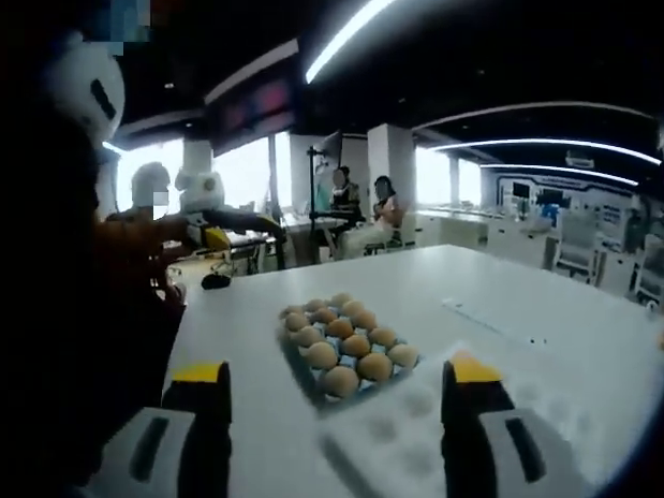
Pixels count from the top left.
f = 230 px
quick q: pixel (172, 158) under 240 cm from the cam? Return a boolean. false
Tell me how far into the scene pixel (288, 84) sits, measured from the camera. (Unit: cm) approx. 64 cm
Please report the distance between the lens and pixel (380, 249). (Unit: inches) approx. 98 in
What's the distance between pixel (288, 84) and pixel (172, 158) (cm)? approx. 406 cm
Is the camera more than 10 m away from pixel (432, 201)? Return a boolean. false
